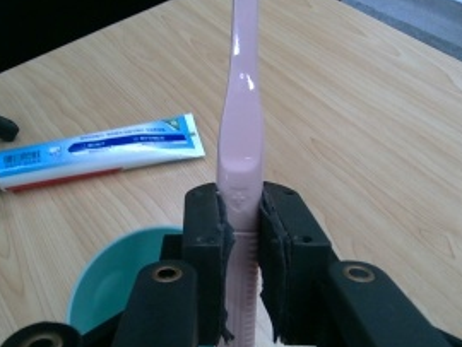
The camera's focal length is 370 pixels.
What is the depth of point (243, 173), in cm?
9.2
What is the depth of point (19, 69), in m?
0.46
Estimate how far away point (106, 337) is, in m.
0.07
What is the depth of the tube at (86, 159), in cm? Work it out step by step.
Real size ≈ 3.7 cm
Edges: (82, 136), (89, 175)
Size in the image = √((89 − 82)² + (175 − 136)²) = 40 px
Distance from the camera = focal length × real size ÷ size in the image = 370 × 3.7 ÷ 40 = 34.2 cm
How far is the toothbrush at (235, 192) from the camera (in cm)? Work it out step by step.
Real size ≈ 1.0 cm
Edges: (219, 192), (260, 193)
Size in the image = √((260 − 219)² + (193 − 192)²) = 41 px
Distance from the camera = focal length × real size ÷ size in the image = 370 × 1.0 ÷ 41 = 9.0 cm
